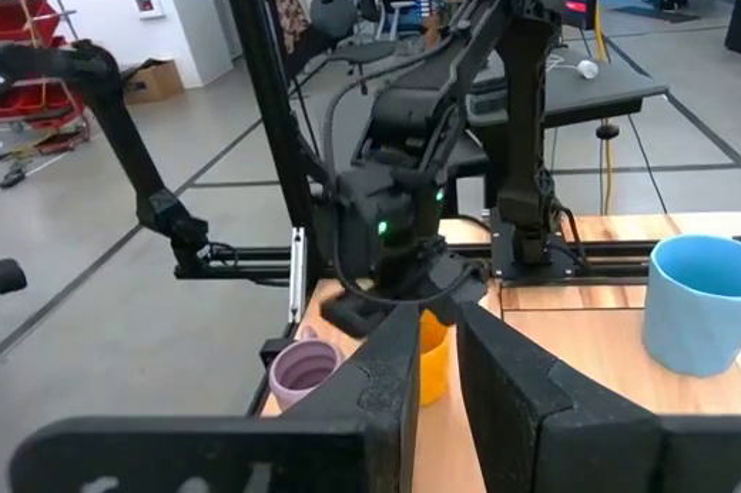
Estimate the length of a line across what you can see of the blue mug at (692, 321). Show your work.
Physical size ≈ 12.2 cm
Edge pixels: (669, 368), (733, 239)
Size in the image = sqrt((733 - 669)^2 + (368 - 239)^2) = 144 px
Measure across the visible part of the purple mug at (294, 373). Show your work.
Physical size ≈ 8.2 cm
Edge pixels: (274, 394), (326, 342)
Size in the image = sqrt((326 - 274)^2 + (394 - 342)^2) = 74 px
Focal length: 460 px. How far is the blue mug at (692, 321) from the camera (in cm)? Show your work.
Distance from the camera = focal length * physical size / size in the image = 460 * 12.2 / 144 = 39.0 cm
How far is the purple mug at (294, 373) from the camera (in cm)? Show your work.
Distance from the camera = focal length * physical size / size in the image = 460 * 8.2 / 74 = 51.0 cm
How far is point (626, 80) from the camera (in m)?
1.055
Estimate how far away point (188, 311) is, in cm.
211.6
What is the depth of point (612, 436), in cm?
4.5
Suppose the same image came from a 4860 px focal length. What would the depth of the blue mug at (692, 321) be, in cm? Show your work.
Distance from the camera = focal length * physical size / size in the image = 4860 * 12.2 / 144 = 411.8 cm
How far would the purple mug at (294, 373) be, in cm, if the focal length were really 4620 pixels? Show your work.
Distance from the camera = focal length * physical size / size in the image = 4620 * 8.2 / 74 = 511.9 cm
